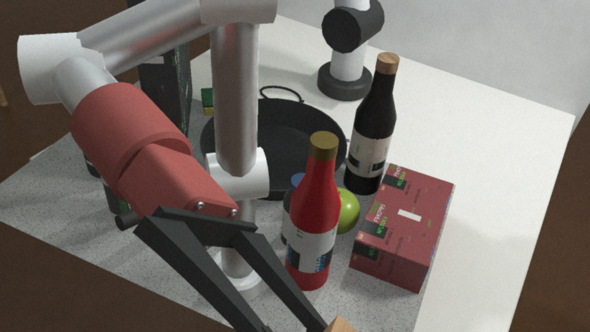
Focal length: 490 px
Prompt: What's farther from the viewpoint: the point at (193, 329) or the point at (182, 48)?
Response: the point at (193, 329)

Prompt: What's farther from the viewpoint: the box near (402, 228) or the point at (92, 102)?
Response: the box near (402, 228)

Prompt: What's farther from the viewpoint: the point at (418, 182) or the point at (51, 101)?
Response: the point at (418, 182)

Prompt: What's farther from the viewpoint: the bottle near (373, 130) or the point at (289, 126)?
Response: the point at (289, 126)

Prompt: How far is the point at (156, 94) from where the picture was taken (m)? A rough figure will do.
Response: 0.75 m

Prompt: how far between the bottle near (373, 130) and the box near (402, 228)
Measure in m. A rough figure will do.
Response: 0.14 m

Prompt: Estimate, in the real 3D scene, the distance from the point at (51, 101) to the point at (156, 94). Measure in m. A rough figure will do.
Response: 0.36 m

